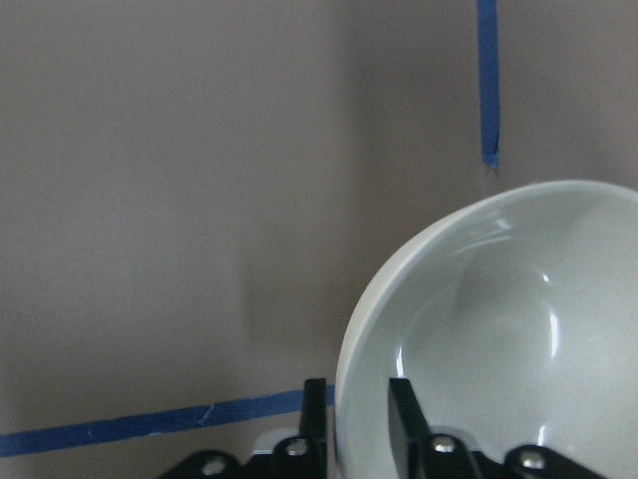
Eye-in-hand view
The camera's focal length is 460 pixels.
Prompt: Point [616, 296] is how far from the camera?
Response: ~7.5 in

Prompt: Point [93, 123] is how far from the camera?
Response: ~7.4 in

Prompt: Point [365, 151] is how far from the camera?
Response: ~8.2 in

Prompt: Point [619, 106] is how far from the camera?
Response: ~9.0 in

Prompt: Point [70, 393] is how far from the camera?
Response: ~7.7 in

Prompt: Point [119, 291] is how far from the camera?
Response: ~7.7 in

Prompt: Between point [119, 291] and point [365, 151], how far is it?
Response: ~4.8 in

